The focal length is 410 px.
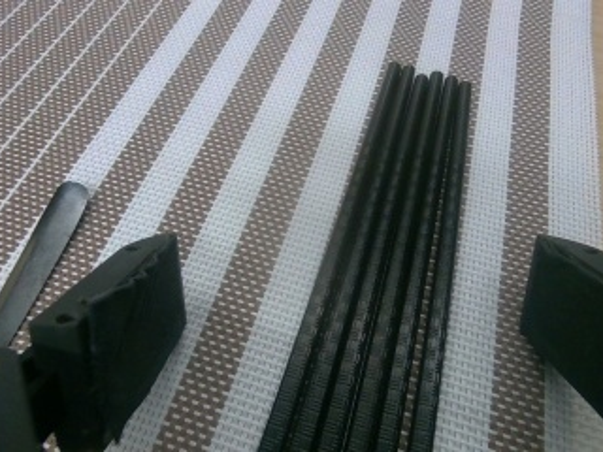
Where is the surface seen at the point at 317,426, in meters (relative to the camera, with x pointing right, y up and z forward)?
(0.003, -0.042, 0.086)

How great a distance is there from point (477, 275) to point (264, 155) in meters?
0.069

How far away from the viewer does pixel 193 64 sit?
0.143 metres

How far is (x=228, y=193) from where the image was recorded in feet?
0.387

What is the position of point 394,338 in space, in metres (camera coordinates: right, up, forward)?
(0.022, -0.026, 0.095)

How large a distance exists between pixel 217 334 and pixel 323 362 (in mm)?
26

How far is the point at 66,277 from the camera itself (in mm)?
106

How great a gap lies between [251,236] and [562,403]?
0.084 metres

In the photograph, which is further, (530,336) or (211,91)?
(211,91)

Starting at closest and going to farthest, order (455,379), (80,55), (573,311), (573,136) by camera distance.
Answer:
(573,311), (455,379), (573,136), (80,55)

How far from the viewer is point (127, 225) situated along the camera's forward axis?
0.113 m

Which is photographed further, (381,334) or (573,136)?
(573,136)

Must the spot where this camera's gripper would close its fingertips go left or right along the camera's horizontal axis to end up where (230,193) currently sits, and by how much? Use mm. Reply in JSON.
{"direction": "left", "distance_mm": 32}

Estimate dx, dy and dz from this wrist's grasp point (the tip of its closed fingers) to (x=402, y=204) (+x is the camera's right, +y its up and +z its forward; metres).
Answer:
(0.016, 0.013, 0.001)

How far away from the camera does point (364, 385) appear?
3.54 inches

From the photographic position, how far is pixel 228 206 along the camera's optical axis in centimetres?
11.6

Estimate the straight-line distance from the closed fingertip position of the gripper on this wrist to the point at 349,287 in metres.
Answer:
0.014

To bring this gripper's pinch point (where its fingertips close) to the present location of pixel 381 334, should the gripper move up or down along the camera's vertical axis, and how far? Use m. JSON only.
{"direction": "down", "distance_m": 0.019}

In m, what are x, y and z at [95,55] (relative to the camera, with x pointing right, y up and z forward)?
(-0.073, 0.060, 0.146)

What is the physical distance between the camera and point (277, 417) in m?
0.087

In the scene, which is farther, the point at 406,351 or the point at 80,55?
the point at 80,55

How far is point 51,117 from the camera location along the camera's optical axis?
133 millimetres

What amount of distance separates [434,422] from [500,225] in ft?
0.184

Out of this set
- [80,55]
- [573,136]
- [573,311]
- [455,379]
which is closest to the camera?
[573,311]

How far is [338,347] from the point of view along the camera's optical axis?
0.306 ft

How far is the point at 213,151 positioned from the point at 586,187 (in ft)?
0.366

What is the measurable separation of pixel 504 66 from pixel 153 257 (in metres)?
0.134
